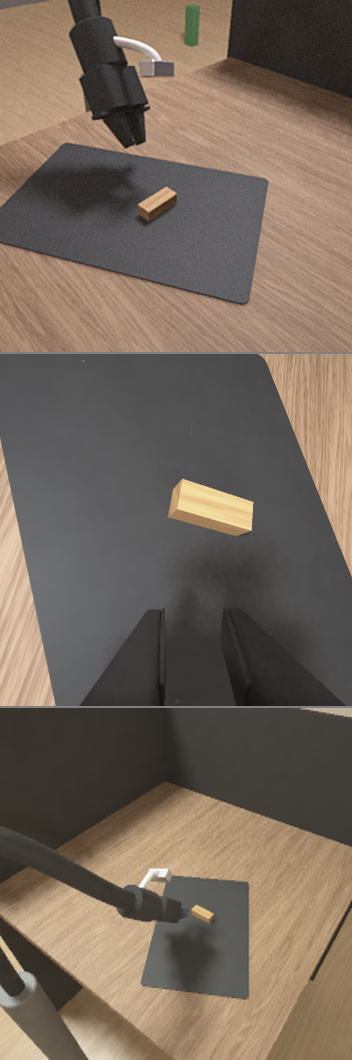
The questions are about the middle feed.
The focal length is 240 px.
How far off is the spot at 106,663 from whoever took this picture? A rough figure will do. 0.14 meters, roughly.
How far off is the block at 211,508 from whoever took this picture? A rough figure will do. 0.17 meters, roughly.
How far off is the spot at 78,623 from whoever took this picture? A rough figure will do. 0.14 meters, roughly.
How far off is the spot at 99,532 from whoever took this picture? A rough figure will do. 0.16 meters, roughly.
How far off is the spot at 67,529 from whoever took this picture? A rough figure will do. 0.15 meters, roughly.
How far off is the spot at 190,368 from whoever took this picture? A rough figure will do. 0.22 meters, roughly.
